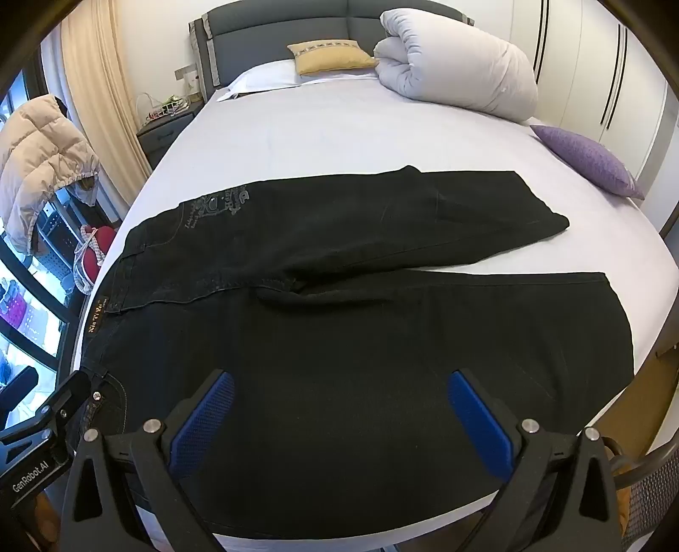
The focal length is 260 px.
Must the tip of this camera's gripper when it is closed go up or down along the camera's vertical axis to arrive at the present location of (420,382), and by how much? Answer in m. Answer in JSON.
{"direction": "down", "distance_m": 0.036}

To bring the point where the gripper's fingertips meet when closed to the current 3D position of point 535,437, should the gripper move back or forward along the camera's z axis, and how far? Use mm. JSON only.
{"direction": "back", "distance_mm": 74}

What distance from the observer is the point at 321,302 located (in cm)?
23.5

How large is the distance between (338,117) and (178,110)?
128.7 centimetres

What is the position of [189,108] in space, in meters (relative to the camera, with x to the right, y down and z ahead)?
(-0.925, -1.105, 1.083)

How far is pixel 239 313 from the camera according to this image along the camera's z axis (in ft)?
0.758

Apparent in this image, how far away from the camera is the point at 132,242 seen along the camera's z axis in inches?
11.90

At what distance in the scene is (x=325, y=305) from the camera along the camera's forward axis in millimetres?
239

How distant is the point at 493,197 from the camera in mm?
352

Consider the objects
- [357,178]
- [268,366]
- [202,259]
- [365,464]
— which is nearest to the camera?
[365,464]

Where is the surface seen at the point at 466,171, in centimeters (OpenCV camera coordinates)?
(22.0, -21.6, 39.6)

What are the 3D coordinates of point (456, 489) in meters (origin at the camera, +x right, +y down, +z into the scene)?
(0.086, 0.150, 0.144)

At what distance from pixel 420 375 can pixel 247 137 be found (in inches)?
25.39

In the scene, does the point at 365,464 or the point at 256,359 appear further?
the point at 256,359

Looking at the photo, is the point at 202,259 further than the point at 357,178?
No

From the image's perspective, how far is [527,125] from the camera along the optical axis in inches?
28.24

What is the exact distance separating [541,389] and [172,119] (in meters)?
1.844

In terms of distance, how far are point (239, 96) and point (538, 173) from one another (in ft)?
4.102

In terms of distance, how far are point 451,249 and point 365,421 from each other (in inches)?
8.27

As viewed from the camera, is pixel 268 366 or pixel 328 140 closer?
pixel 268 366

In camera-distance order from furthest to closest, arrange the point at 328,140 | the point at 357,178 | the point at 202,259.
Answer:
1. the point at 328,140
2. the point at 357,178
3. the point at 202,259

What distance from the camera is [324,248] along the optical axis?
0.273 m

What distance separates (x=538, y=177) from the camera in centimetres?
44.0

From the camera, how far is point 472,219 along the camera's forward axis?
314 millimetres

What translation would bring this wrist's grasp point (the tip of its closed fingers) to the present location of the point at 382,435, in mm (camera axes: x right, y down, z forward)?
(28, 70, 45)

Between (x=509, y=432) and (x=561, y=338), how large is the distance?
0.789ft

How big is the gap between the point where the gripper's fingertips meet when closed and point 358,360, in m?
0.084
